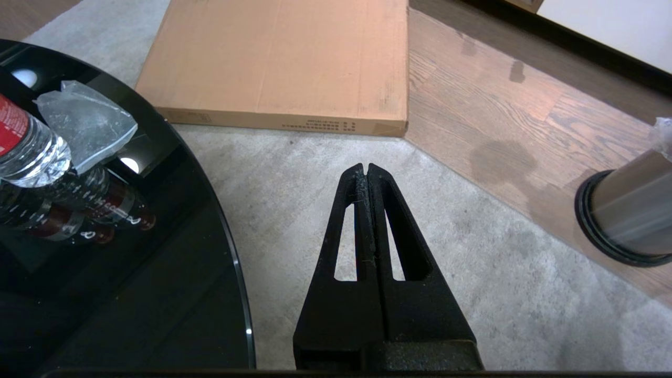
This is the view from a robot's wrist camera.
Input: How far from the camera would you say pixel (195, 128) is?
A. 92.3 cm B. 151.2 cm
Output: A.
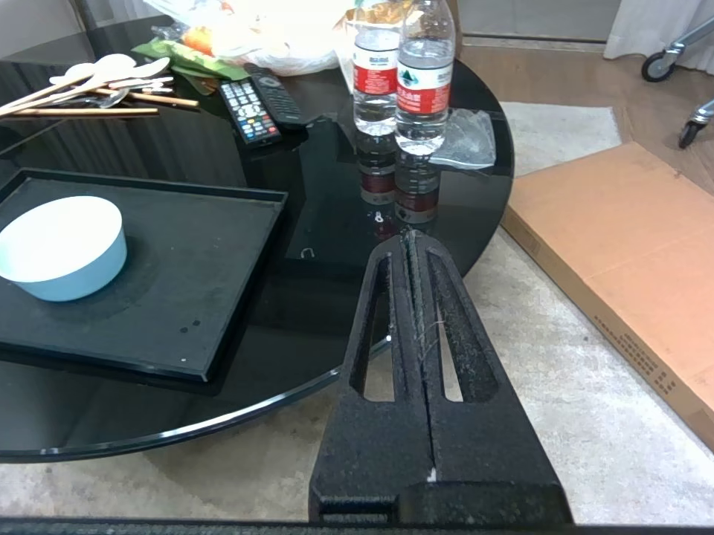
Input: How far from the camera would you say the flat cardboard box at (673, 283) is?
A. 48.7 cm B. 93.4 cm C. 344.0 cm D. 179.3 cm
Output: B.
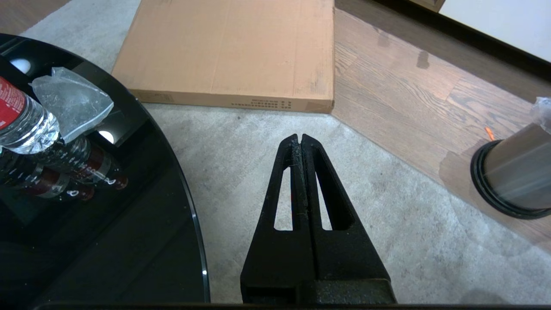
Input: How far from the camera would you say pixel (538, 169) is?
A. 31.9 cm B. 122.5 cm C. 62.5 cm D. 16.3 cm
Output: C.
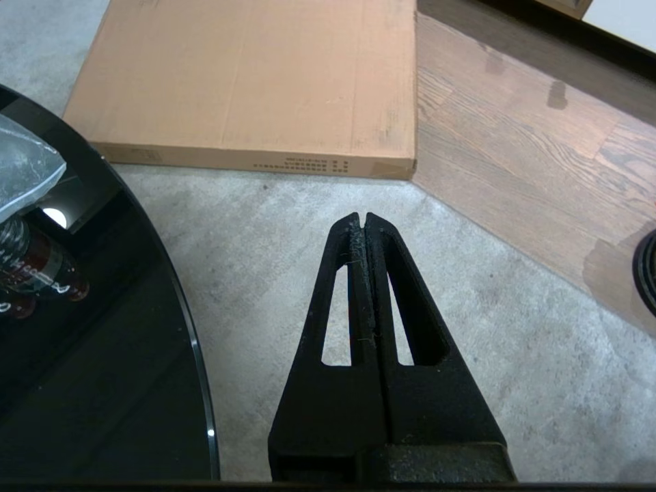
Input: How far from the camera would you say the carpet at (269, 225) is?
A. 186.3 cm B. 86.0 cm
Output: B.
